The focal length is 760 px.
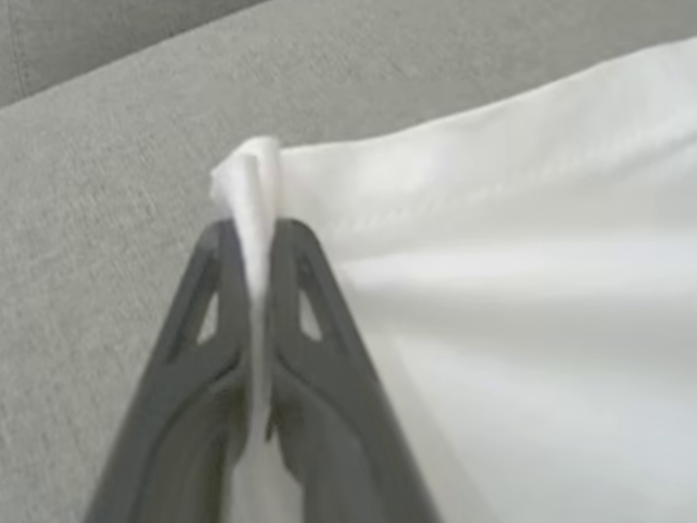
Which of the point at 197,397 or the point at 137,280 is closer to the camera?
the point at 197,397

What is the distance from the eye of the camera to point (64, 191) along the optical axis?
216mm

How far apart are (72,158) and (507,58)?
13.6cm

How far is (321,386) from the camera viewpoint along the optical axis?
0.260 ft

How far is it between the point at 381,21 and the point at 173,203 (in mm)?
97

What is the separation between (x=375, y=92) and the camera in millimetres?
227

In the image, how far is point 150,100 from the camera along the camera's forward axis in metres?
0.240

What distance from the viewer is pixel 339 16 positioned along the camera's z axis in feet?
0.846

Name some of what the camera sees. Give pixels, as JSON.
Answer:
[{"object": "white sleeve", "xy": [663, 317]}]

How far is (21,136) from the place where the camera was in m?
0.237

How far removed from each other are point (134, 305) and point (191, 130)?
0.062 meters

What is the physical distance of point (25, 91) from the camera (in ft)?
1.222

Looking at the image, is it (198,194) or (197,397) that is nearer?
(197,397)

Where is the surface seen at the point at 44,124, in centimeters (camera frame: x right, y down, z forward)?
(-10.1, -4.5, 24.0)

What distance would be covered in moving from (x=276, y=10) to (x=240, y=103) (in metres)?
0.062

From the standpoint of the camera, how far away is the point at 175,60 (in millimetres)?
255

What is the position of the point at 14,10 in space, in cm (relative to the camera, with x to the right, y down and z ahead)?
(-16.4, -12.3, 34.8)
